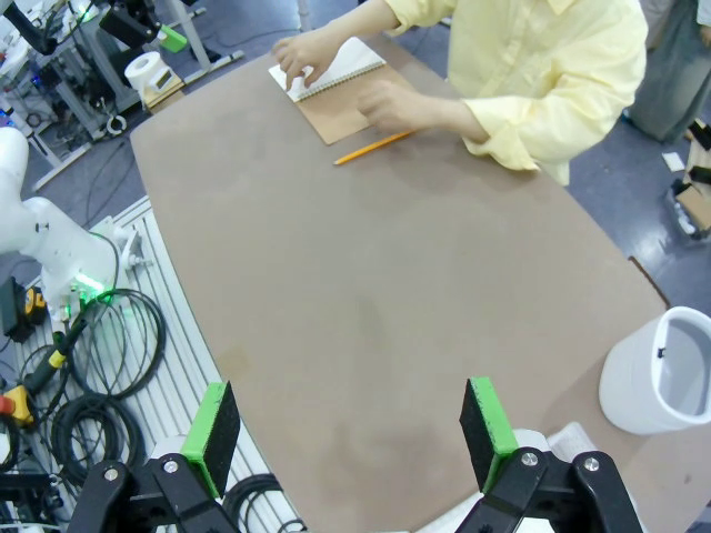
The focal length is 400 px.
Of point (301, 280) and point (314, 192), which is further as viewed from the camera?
point (314, 192)

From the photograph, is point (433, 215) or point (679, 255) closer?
point (433, 215)

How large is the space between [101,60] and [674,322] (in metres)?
2.462

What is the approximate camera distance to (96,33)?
5.027 feet

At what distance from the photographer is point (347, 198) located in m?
0.620

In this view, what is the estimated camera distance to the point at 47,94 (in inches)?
74.36

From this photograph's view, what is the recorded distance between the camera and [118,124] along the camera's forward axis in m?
2.020

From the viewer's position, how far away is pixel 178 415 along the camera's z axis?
2.116 ft

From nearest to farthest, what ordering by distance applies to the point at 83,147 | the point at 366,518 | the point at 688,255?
the point at 366,518, the point at 688,255, the point at 83,147

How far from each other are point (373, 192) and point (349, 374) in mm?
281

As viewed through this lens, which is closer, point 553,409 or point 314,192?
point 553,409

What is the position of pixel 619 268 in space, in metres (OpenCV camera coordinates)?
(0.405, -0.011, 0.528)

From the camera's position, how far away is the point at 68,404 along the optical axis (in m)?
0.632

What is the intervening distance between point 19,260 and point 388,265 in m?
2.113

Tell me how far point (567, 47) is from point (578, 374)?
511 mm

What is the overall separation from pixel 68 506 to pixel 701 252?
2486 mm

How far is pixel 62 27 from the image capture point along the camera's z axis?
140.6cm

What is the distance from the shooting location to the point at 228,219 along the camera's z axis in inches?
24.72

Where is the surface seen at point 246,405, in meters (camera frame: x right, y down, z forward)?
(-0.144, 0.172, 0.503)

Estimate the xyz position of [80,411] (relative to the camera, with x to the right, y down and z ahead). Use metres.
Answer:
(-0.533, 0.264, 0.625)

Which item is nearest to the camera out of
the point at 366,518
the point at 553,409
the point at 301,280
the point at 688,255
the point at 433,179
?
the point at 366,518

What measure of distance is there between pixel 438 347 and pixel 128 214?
0.757 meters

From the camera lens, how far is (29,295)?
0.723 metres
